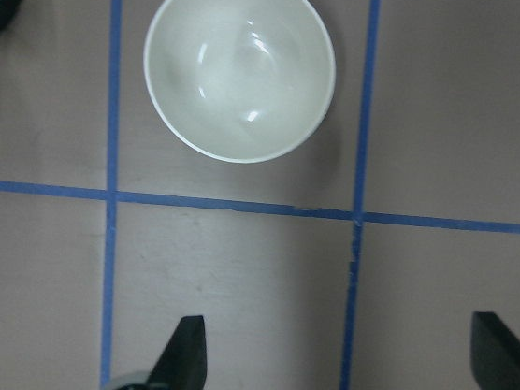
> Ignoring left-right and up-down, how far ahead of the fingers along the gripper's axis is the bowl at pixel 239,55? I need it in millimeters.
262 millimeters
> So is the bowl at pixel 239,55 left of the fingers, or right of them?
left
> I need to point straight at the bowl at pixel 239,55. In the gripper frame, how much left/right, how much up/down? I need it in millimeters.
72 millimeters to the left and 133 millimeters up
